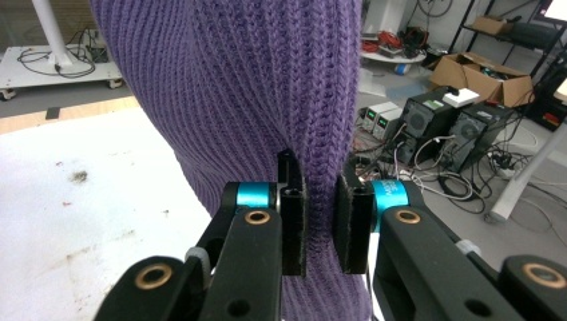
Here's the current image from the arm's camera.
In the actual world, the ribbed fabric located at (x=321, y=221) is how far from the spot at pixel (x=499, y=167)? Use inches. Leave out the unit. 78.5
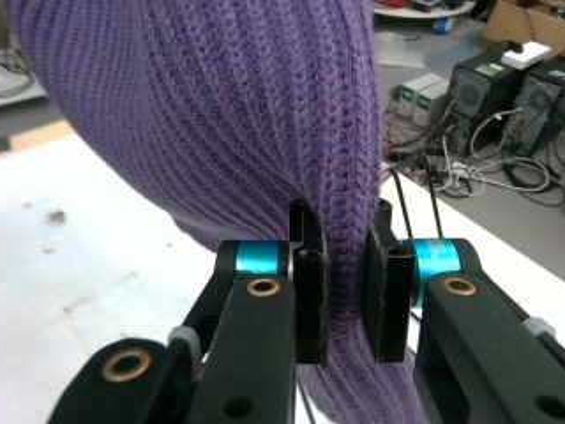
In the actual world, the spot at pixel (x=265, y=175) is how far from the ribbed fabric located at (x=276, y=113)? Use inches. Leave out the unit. 1.4
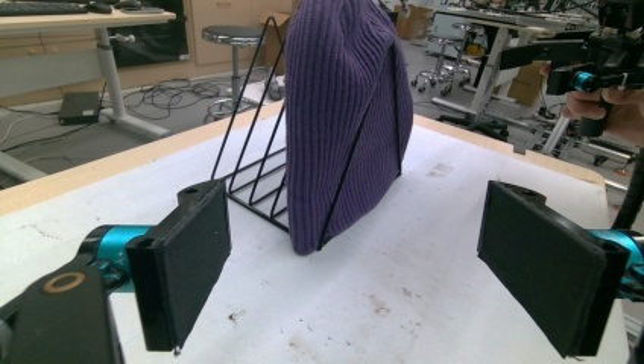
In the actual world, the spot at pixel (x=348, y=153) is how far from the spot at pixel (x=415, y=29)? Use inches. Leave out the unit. 244.5
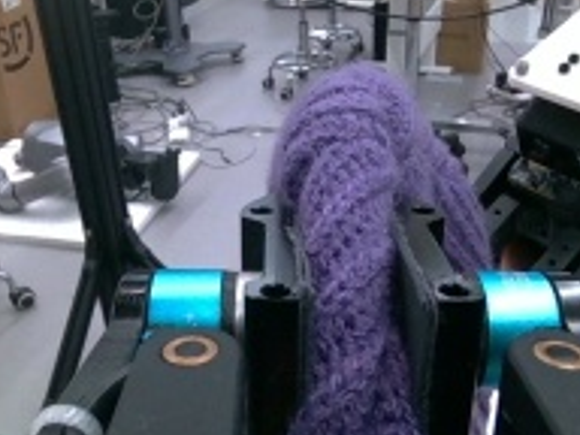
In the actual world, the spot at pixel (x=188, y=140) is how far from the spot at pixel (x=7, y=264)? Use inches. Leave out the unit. 40.1
